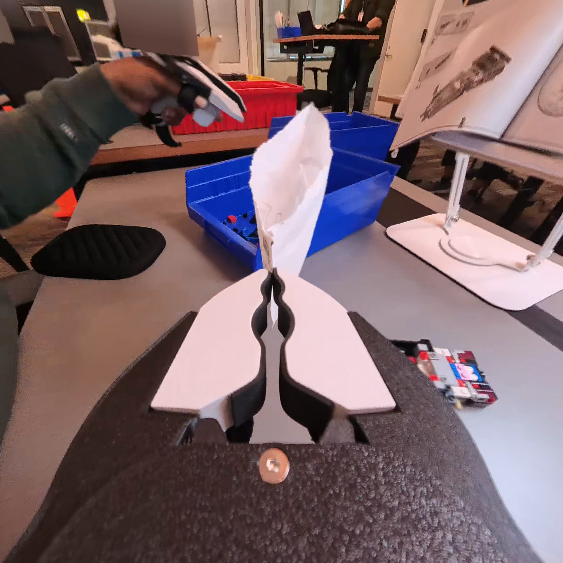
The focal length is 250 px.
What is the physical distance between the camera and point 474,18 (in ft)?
1.072

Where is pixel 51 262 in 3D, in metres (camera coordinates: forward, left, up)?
(0.359, 0.334, 0.027)

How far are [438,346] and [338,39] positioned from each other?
3.544m

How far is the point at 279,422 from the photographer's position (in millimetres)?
221

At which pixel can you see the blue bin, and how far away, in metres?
[348, 197], 0.376 metres

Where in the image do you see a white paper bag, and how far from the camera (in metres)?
(290, 194), 0.138 metres

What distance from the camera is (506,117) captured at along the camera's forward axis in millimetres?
287

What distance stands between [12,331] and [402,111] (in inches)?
23.96

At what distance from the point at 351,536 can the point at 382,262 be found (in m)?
0.393

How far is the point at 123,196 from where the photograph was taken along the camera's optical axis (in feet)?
1.886

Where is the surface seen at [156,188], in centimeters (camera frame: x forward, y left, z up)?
(60.9, 30.4, 22.2)

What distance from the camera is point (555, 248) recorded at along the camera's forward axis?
5.611 feet

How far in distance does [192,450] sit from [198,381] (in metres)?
0.020

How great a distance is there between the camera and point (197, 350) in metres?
0.078

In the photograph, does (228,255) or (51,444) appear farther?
(228,255)

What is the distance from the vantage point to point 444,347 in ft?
0.932

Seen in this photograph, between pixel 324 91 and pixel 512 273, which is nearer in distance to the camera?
pixel 512 273

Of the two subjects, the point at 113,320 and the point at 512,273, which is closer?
the point at 113,320

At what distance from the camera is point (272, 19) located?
4359mm
